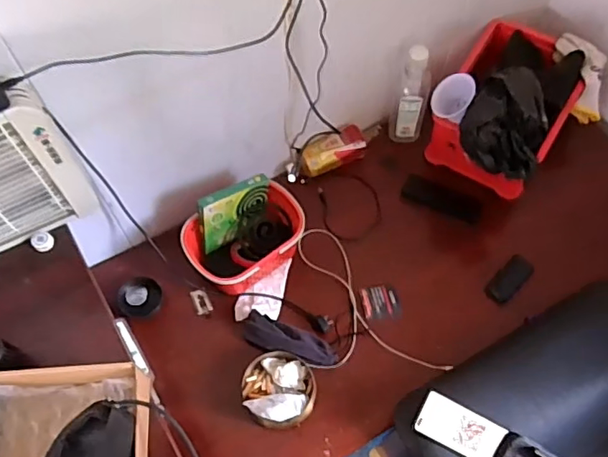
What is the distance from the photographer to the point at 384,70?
1168mm

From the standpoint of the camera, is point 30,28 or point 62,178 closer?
point 30,28

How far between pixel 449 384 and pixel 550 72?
682 millimetres

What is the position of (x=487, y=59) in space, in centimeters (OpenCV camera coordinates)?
(37.6, -33.3, 116.2)

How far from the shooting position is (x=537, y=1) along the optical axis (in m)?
1.241

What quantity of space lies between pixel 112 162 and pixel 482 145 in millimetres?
655

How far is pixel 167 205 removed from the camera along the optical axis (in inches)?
44.60

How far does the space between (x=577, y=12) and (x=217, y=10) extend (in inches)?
33.39

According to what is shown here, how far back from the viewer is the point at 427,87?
1135 mm

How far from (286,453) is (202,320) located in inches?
12.45

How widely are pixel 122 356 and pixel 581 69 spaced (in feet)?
3.337

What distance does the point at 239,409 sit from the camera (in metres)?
1.013

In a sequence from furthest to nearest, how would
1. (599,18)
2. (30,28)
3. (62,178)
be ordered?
(599,18) → (62,178) → (30,28)

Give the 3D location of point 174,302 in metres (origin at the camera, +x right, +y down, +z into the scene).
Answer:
(-0.262, 0.157, 1.098)

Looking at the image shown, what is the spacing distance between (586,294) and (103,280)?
963 mm

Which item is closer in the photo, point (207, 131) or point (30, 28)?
point (30, 28)

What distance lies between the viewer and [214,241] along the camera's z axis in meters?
1.085

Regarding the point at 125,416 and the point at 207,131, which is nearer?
the point at 125,416

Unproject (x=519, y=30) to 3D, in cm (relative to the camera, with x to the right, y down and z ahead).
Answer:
(45.4, -40.5, 120.6)

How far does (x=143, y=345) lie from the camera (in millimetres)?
1061

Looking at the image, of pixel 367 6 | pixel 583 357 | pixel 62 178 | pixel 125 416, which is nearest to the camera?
pixel 125 416

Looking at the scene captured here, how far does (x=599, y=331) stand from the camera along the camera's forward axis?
983 mm

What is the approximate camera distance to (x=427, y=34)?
1.123 m
